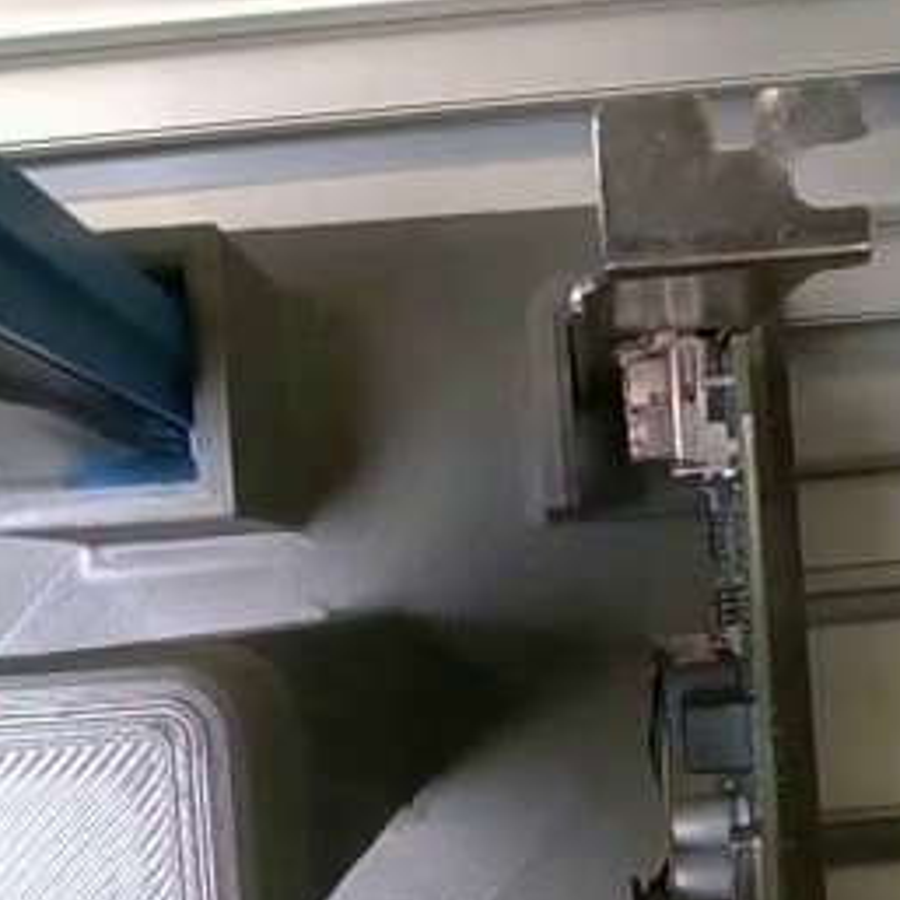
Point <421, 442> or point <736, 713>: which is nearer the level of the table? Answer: Point <421, 442>
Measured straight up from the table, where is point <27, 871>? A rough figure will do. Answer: 0.14 m
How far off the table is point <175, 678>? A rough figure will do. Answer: 0.14 m
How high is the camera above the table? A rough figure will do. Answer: 0.22 m
